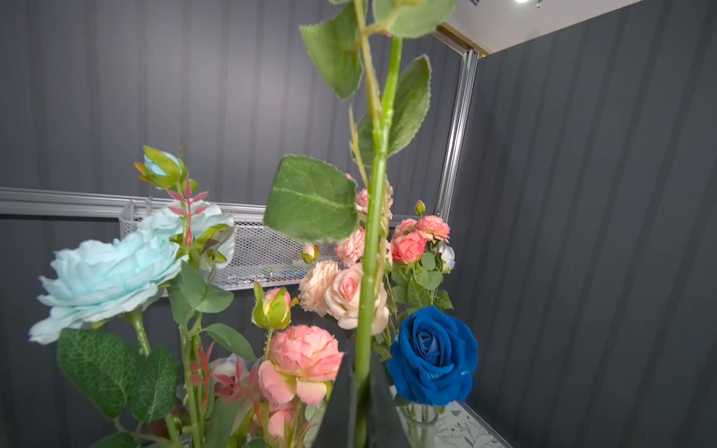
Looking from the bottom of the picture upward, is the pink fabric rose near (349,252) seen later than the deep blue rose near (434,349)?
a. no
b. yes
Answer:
b
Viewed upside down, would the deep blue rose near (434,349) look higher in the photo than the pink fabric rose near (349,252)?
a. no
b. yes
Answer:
b
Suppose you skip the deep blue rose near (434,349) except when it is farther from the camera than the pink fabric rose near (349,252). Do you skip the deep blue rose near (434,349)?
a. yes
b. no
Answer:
a
